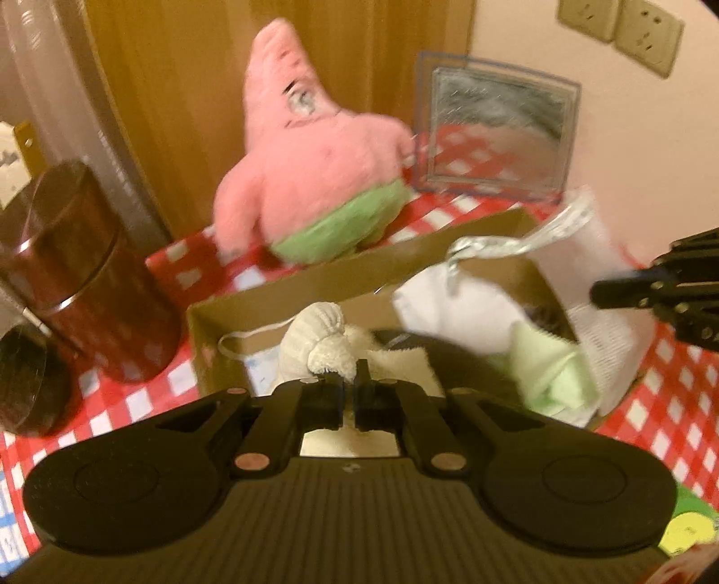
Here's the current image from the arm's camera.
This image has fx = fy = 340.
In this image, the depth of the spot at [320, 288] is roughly 28.9 cm.
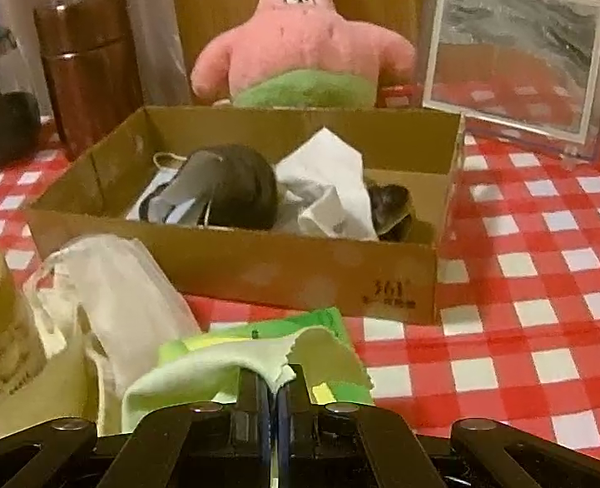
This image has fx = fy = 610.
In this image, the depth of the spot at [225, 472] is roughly 9.0 cm.
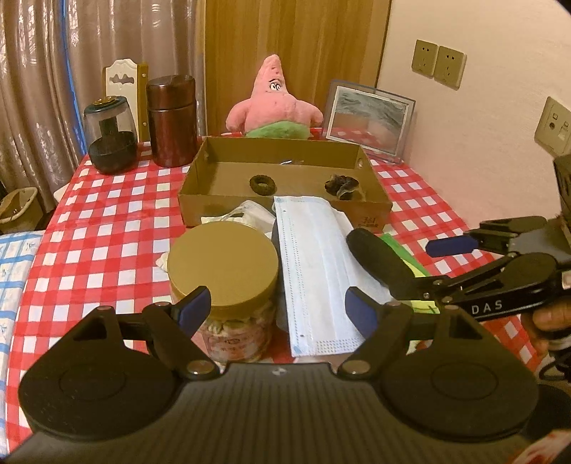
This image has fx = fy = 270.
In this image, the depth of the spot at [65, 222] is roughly 39.1 cm.
